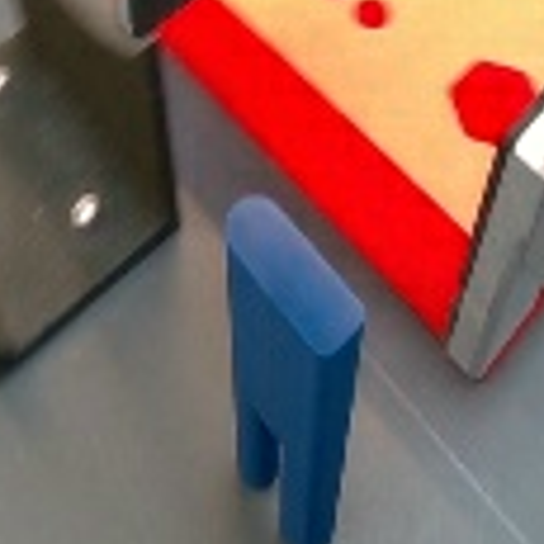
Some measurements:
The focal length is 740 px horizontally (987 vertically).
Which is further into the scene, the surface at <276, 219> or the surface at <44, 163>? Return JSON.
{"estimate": "surface at <44, 163>"}
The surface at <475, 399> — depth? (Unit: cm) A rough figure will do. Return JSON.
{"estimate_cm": 27}
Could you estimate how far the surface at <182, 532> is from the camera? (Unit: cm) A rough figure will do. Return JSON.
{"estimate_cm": 25}
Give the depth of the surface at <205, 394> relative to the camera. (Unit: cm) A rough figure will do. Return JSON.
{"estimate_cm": 27}
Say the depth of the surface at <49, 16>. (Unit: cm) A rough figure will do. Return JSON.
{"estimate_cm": 31}
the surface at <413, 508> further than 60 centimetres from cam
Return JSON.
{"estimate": false}
